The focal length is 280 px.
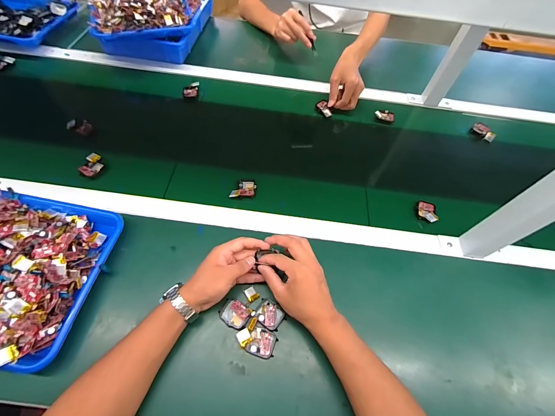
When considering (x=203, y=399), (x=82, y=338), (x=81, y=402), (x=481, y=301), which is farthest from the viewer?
(x=481, y=301)

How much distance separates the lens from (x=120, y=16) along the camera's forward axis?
67.0cm

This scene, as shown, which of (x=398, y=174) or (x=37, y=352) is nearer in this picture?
(x=37, y=352)

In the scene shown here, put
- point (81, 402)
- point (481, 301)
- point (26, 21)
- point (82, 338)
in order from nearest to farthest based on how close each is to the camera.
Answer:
point (81, 402) < point (82, 338) < point (481, 301) < point (26, 21)

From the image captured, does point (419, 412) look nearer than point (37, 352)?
Yes

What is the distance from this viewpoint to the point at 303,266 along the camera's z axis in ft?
1.286

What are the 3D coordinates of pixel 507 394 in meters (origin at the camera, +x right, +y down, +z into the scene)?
(0.333, 0.270, 0.406)

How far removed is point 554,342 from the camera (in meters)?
0.450

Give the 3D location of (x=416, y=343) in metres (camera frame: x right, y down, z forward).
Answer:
(0.220, 0.213, 0.441)

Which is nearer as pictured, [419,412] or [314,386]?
[419,412]

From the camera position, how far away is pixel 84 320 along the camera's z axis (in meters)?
0.431

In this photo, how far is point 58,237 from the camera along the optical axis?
0.455 m

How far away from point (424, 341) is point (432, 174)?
1.939ft

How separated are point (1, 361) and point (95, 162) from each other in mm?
355

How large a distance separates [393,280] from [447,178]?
1.706ft

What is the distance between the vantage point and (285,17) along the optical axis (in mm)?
729

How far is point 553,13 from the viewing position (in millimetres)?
226

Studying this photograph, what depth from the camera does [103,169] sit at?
570 millimetres

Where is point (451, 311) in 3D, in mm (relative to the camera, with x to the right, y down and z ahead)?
(290, 172, 465)

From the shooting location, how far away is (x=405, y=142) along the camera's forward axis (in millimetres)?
906

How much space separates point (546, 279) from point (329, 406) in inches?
17.45

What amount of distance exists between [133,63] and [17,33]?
278mm

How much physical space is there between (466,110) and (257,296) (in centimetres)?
69.2
